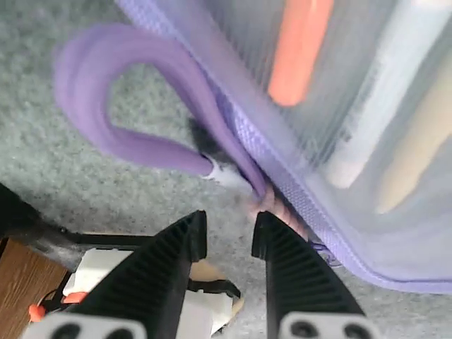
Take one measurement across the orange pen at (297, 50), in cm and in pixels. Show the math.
Physical size ≈ 1.3 cm
Edges: (277, 45), (317, 55)
Apparent size = √((317 − 277)² + (55 − 45)²) = 41 px
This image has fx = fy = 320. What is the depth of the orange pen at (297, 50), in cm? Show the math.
Distance from the camera = focal length × physical size ÷ apparent size = 320 × 1.3 ÷ 41 = 10.1 cm
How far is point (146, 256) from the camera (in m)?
0.102
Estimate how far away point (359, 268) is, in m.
0.154
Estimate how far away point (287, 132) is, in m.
0.118
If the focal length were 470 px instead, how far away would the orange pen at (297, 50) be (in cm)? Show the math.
Distance from the camera = focal length × physical size ÷ apparent size = 470 × 1.3 ÷ 41 = 14.9 cm
